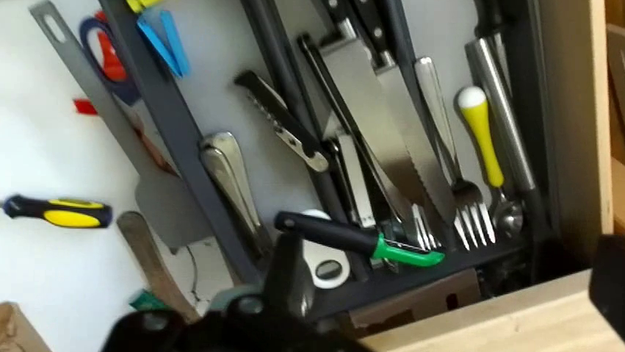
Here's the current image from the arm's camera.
Q1. Need depth of pixel x=480, y=63 from the camera. Use cm. Tell me briefly.
A1. About 50 cm.

Q2. Range to the green-bladed peeler? Use cm. Answer in a sentence. If something is missing from the image, reply "not visible".
A2. The depth is 56 cm.

Q3. In this picture, how far from the camera is pixel x=531, y=180? Use cm. Answer in a sentence.
A3. Its depth is about 52 cm.

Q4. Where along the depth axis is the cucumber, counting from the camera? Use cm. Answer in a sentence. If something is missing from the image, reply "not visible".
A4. not visible

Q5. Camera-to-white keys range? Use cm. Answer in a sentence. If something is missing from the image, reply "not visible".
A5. not visible

